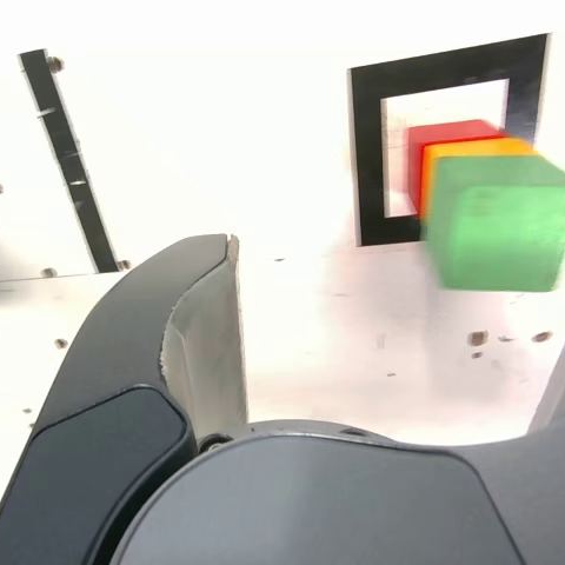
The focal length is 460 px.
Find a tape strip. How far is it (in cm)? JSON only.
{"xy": [71, 159], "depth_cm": 30.3}
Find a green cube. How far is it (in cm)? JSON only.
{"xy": [500, 223], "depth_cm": 15.6}
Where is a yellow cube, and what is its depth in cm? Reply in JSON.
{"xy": [472, 150], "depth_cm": 20.0}
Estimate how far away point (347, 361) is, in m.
0.343
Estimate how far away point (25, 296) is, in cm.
36.7
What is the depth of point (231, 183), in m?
0.292
